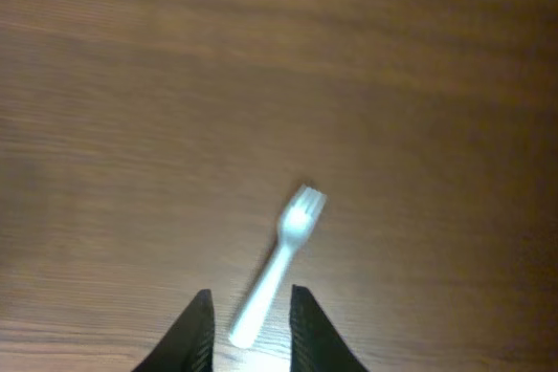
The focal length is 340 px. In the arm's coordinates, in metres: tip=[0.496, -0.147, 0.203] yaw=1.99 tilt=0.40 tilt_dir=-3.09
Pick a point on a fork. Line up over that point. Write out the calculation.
Fork: at (302, 213)
Spot straight below the gripper: (210, 207)
Offset right in the picture ≈ 0.084 m
Offset up in the picture ≈ -0.006 m
Picture right, in the arm's axes = (cos(yaw), sin(yaw)) = (cos(1.99), sin(1.99)) = (-0.407, 0.913)
Picture up, in the arm's axes = (-sin(yaw), cos(yaw)) = (-0.913, -0.407)
Move = offset right × picture right + offset up × picture up = 0.084 × (-0.407, 0.913) + (-0.006) × (-0.913, -0.407) = (-0.029, 0.079) m
New position = tip + move = (0.496, -0.147) + (-0.029, 0.079) = (0.467, -0.068) m
Length of the move = √((-0.029)² + 0.079²) = 0.084 m
Already lined up (within 0.02 m)? 0.084 ≥ 0.02, so no
